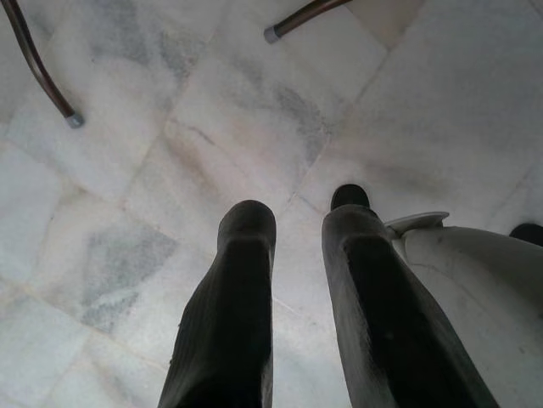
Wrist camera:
- Tell me the distance between the tiled floor at column 127, row 127 and the spot at column 499, row 52.
- 0.636 metres.
- How far into the scene is the tiled floor at column 127, row 127, counting from the camera?
- 0.614 metres.
- Estimate the distance between the camera and the spot at column 36, row 378.
- 0.668 metres.
- how far away is the spot at column 389, row 174 from the spot at column 390, row 16
- 0.257 metres.
- Along the viewing direction, how far away is the spot at column 60, row 219?
- 0.640 metres.
- The spot at column 499, row 52 closer than 0.8 metres to the lens?
- Yep.
